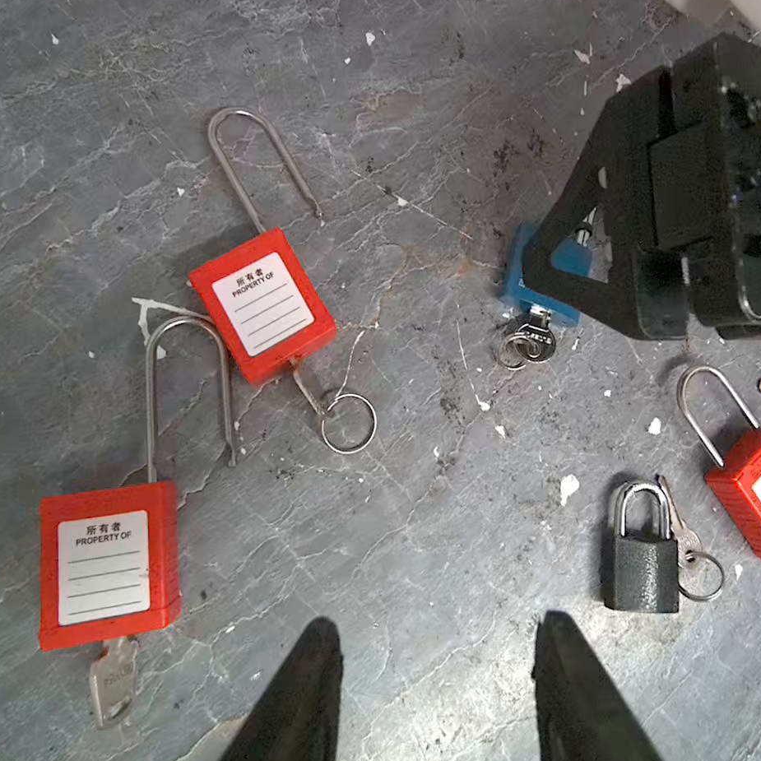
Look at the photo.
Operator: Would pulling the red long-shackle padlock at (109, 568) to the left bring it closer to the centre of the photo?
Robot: No.
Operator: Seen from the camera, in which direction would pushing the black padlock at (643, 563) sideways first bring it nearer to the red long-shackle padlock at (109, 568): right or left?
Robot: Left.
